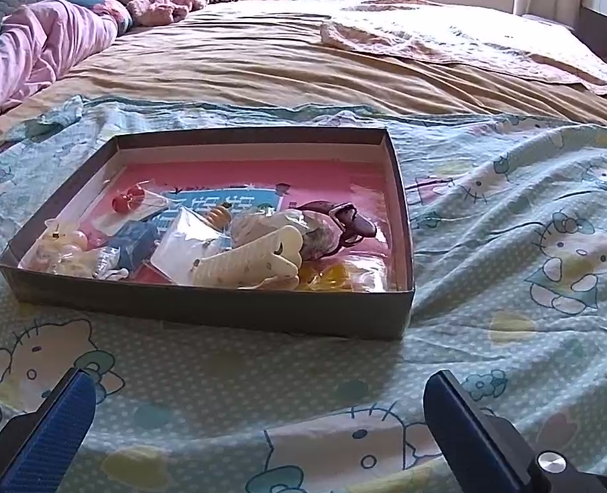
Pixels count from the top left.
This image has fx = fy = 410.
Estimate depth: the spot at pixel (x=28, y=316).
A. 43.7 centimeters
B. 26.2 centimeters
B
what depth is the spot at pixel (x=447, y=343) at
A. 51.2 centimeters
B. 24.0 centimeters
B
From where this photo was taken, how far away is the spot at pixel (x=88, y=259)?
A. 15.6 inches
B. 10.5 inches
B
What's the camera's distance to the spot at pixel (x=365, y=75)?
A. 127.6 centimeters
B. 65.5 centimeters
B
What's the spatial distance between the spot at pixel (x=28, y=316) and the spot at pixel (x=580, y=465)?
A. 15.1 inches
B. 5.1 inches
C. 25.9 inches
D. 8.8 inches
A
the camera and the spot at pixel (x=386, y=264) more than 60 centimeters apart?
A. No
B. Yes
A
